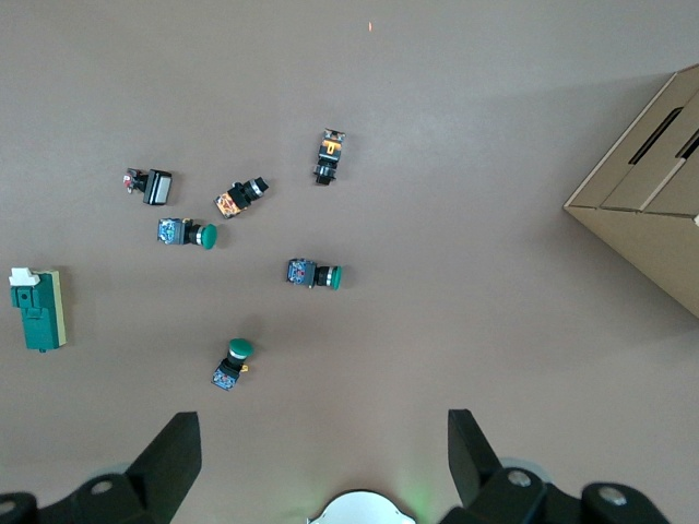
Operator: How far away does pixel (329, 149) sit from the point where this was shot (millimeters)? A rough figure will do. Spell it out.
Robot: Five hundred ninety millimetres
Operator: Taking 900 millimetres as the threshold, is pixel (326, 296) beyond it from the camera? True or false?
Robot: False
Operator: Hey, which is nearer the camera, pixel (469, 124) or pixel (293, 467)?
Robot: Pixel (469, 124)
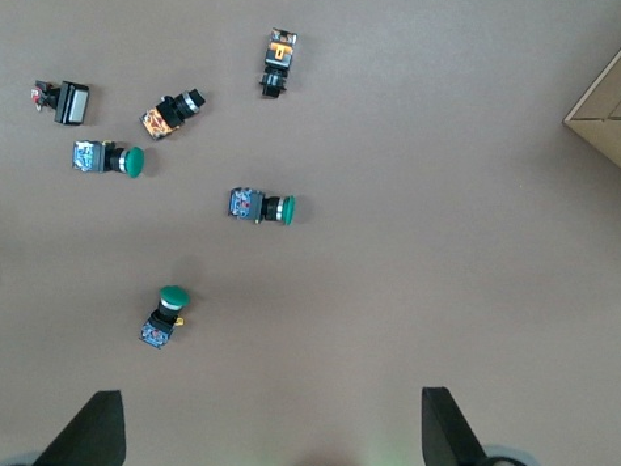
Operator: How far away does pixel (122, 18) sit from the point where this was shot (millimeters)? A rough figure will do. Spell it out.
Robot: Six hundred two millimetres
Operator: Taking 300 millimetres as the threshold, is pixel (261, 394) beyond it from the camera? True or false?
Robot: True
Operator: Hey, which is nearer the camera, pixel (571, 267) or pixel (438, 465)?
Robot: Pixel (438, 465)
